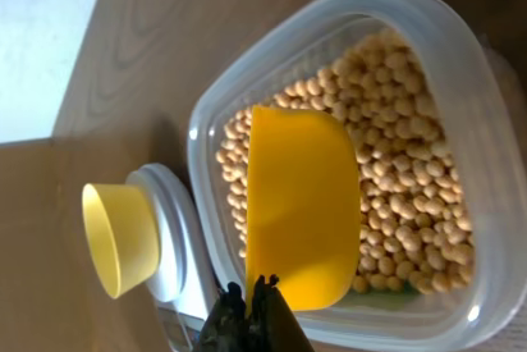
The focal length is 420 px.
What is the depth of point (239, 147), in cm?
21.6
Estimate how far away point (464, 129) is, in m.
0.102
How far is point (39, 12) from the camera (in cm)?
58.7
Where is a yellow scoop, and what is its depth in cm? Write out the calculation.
Pixel: (305, 177)
Edge pixels: (248, 207), (358, 210)
Size in the image = sqrt((358 - 248)^2 + (210 - 207)^2) = 110 px
Real size ≈ 2.9 cm
Distance = focal length * real size / size in the image = 420 * 2.9 / 110 = 11.1 cm
